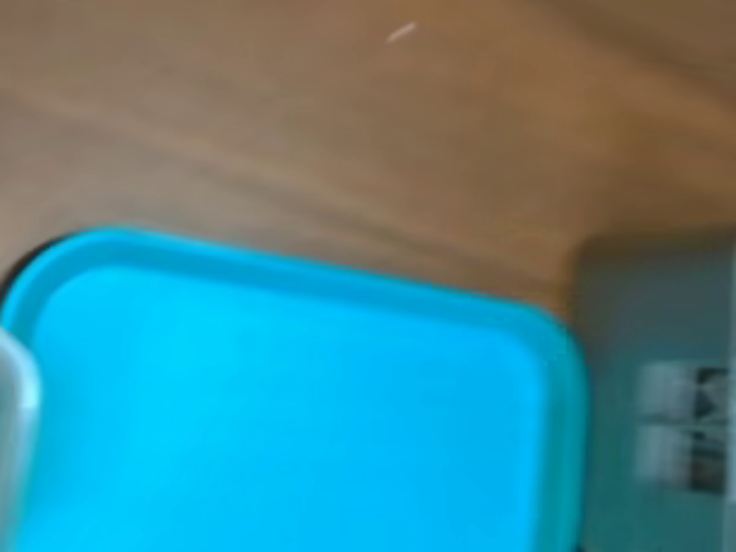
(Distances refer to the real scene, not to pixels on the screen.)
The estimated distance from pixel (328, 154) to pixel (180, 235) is 0.087 m.
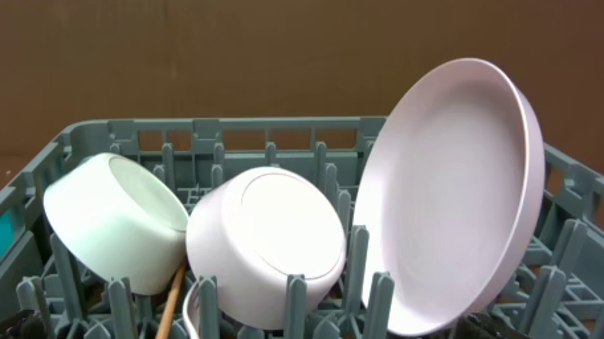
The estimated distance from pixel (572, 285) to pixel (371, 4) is 0.374 m.
